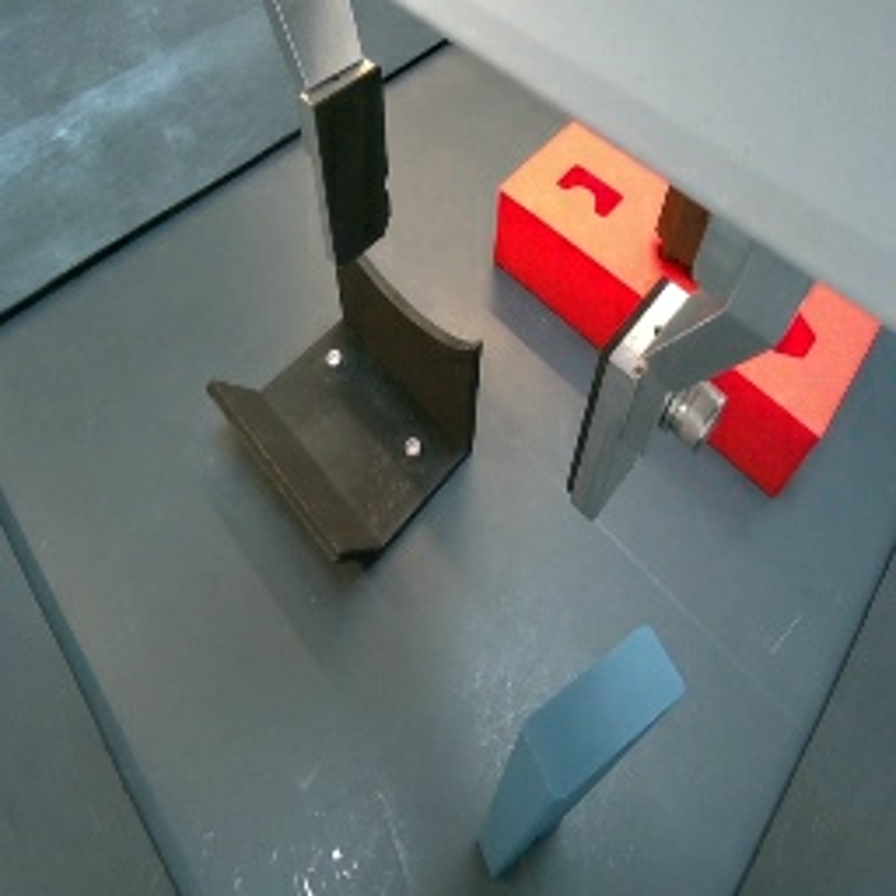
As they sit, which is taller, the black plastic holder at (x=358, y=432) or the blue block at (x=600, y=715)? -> the blue block
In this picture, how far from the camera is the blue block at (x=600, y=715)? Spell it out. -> thirteen centimetres
